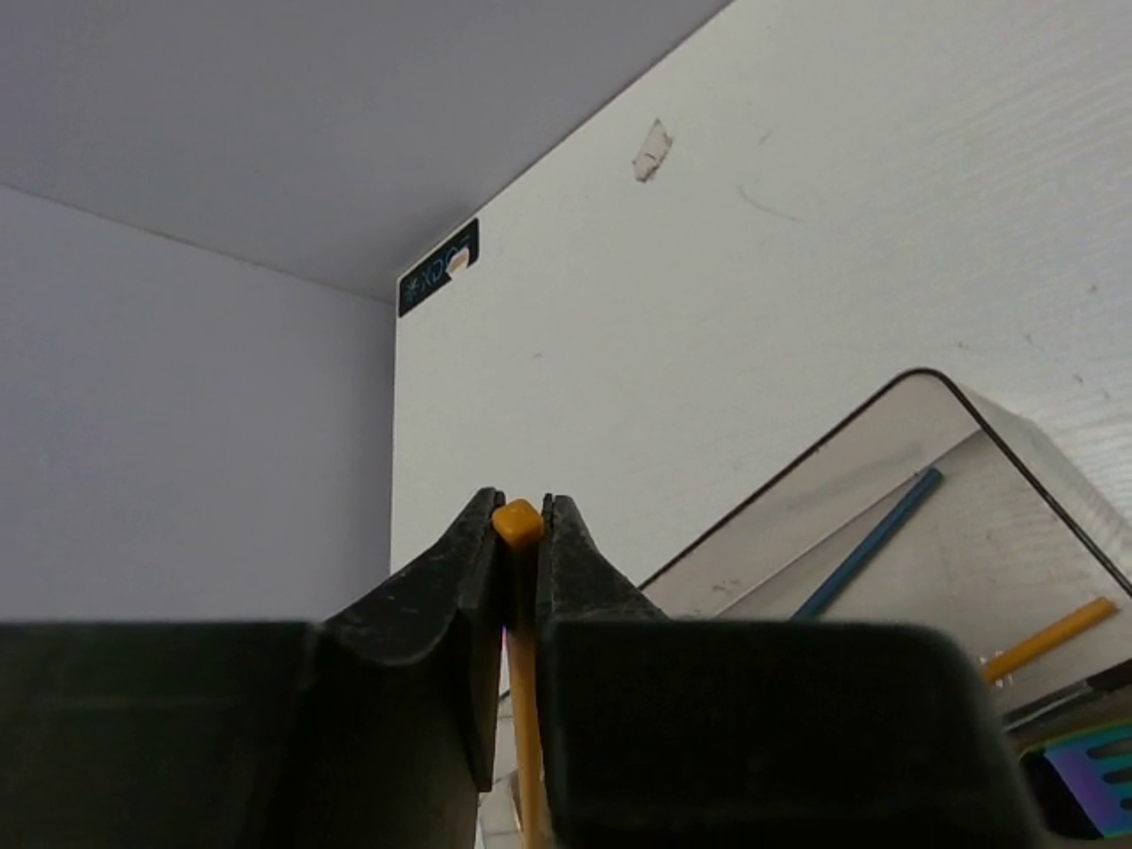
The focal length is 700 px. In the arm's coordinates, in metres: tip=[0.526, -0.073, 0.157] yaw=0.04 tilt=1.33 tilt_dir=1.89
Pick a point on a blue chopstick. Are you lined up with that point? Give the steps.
Blue chopstick: pixel (878, 538)
Spot straight below the gripper: (842, 566)
Error right in the picture ~ 0.014 m
Error up in the picture ~ 0.007 m
Picture right, in the arm's axes = (cos(yaw), sin(yaw)) = (cos(0.04), sin(0.04)) = (0.999, 0.040)
Picture up, in the arm's axes = (-sin(yaw), cos(yaw)) = (-0.040, 0.999)
Move = error right * picture right + error up * picture up = 0.014 * (0.999, 0.040) + 0.007 * (-0.040, 0.999) = (0.014, 0.008) m
Target = tip + move = (0.526, -0.073) + (0.014, 0.008) = (0.540, -0.065) m
Length of the move = sqrt(0.014**2 + 0.008**2) = 0.016 m
Lined up (within 0.02 m)? 0.016 < 0.02, so yes
